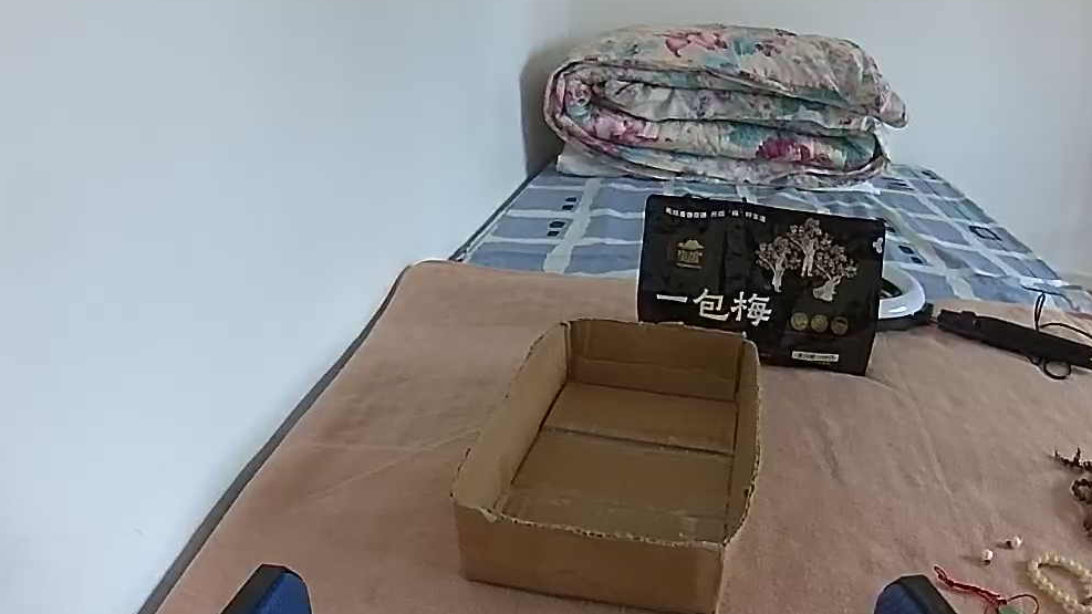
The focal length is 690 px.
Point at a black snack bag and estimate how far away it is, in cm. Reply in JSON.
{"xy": [793, 280], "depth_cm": 62.4}
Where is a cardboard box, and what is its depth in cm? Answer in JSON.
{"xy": [610, 479], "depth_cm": 49.1}
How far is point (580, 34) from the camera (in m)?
1.668
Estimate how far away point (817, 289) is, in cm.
62.1
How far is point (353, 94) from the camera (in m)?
0.622
